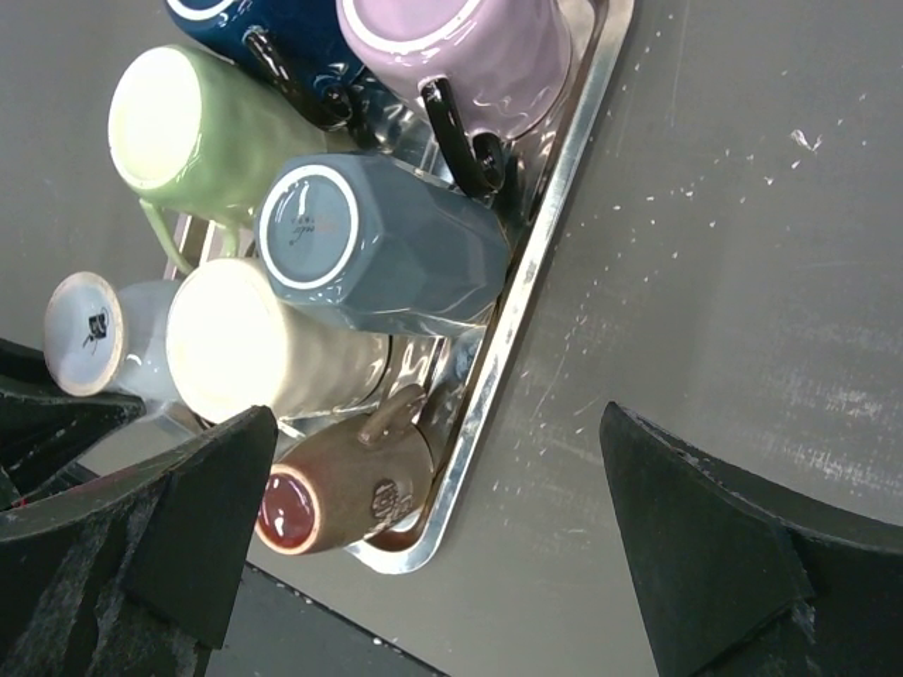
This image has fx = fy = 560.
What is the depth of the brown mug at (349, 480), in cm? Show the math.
Real size ≈ 5.8 cm
Edges: (324, 431), (377, 533)
Size in pixels = √((377 − 324)² + (533 − 431)²) = 115 px
Depth = focal length × real size ÷ size in pixels = 560 × 5.8 ÷ 115 = 28.2 cm
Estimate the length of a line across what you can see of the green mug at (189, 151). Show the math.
Real size ≈ 9.0 cm
Edges: (142, 206), (252, 79)
Size in pixels = √((252 − 142)² + (206 − 79)²) = 168 px
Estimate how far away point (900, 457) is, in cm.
22.4
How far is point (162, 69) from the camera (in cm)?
27.8
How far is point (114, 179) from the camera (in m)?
0.433
